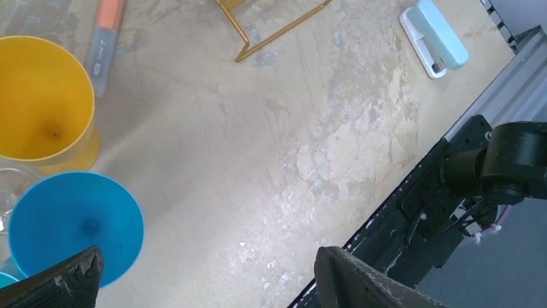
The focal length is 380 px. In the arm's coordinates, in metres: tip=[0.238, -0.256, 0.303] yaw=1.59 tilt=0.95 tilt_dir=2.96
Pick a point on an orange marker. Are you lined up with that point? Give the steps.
Orange marker: at (112, 1)
Where the gripper would land if lowered vertically: (156, 234)
Error right in the picture: about -0.055 m
Error up in the picture: about 0.249 m
Picture right, in the arm's axes = (cos(yaw), sin(yaw)) = (cos(1.59), sin(1.59)) = (-0.019, 1.000)
Picture up, in the arm's axes = (-sin(yaw), cos(yaw)) = (-1.000, -0.019)
Move = error right * picture right + error up * picture up = -0.055 * (-0.019, 1.000) + 0.249 * (-1.000, -0.019) = (-0.248, -0.060) m
Target = tip + move = (0.238, -0.256) + (-0.248, -0.060) = (-0.010, -0.316) m
Length of the move = sqrt((-0.248)^2 + (-0.060)^2) = 0.255 m
Lined up (within 0.02 m)? 0.255 >= 0.02, so no
